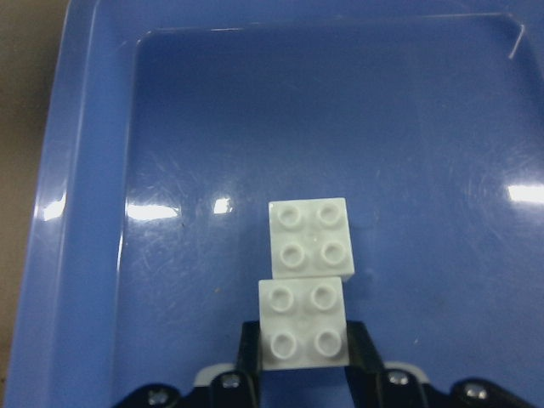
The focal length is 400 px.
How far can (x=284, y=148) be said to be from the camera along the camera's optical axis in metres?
0.196

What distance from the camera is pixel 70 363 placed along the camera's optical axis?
5.82 inches

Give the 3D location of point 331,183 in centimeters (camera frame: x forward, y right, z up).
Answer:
(18.9, 2.8, 1.0)

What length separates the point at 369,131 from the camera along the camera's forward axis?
199 mm

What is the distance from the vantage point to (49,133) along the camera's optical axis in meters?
0.171

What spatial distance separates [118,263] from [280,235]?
76 mm

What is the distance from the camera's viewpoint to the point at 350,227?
18.1 centimetres

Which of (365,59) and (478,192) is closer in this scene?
(478,192)

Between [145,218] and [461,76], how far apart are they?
0.178 meters

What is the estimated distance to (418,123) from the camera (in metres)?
0.200

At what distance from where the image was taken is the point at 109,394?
0.157 metres

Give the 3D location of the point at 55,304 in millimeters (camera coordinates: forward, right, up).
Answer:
(147, -81, -38)

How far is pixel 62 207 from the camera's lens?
0.160 meters

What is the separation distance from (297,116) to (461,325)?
122mm

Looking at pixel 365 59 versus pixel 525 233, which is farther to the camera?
pixel 365 59

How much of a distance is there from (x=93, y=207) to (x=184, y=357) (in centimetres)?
7.6
